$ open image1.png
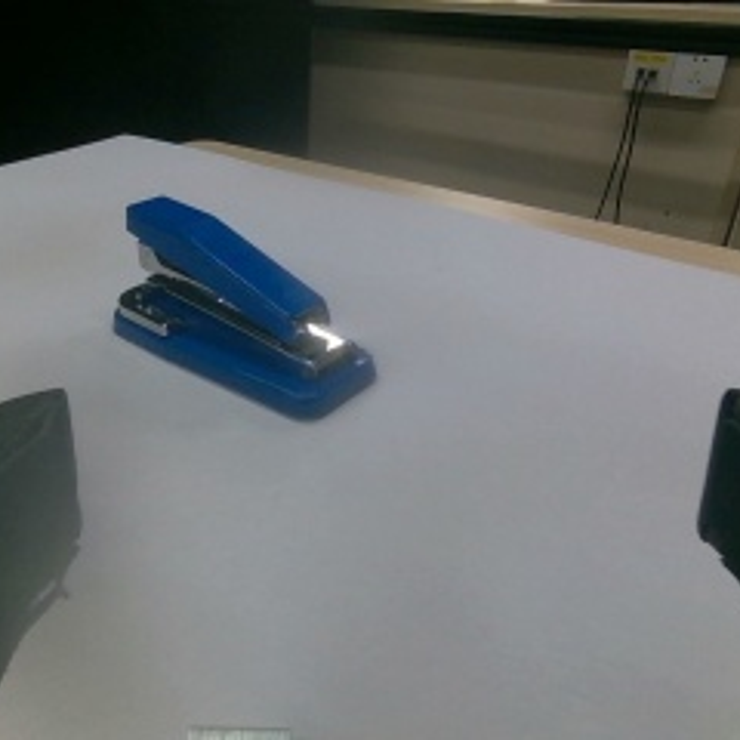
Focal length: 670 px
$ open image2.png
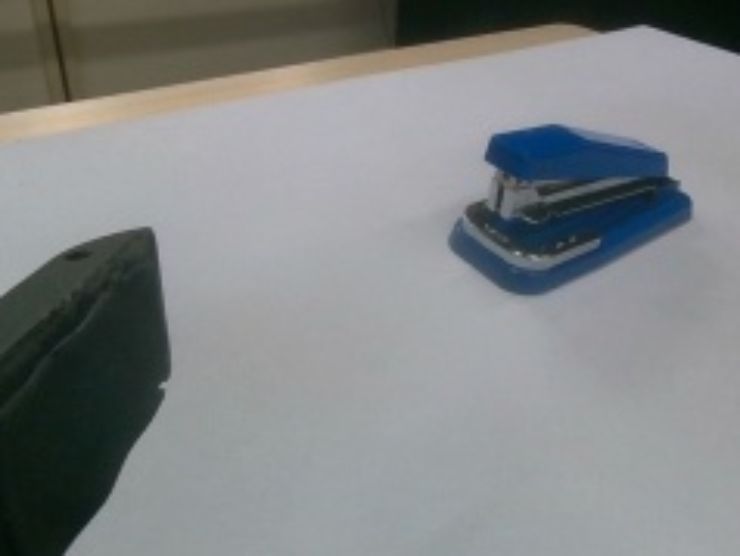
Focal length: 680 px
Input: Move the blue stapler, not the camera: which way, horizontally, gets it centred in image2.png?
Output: Left
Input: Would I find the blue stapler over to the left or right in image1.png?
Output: Left
